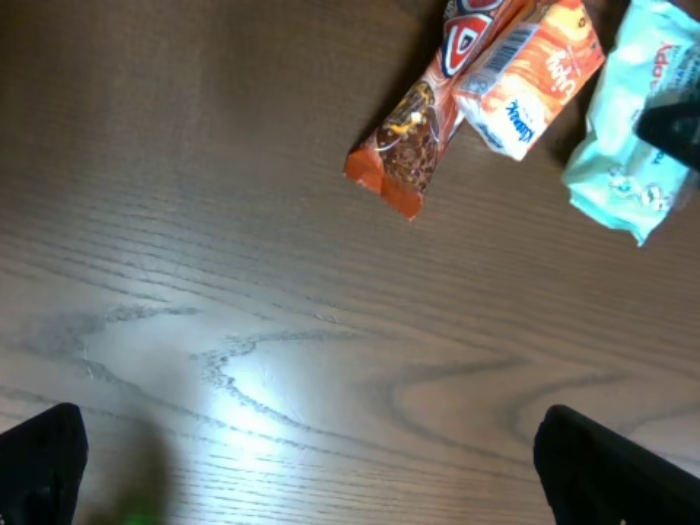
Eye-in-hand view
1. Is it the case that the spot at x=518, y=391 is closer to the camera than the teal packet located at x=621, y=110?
no
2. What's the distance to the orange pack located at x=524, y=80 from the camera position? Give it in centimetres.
24 cm
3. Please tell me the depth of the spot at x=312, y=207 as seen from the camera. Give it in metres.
0.28 m
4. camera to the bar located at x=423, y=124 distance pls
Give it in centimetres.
25 cm
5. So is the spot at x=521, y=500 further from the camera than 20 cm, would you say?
yes
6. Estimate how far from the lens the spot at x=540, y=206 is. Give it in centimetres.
31 cm
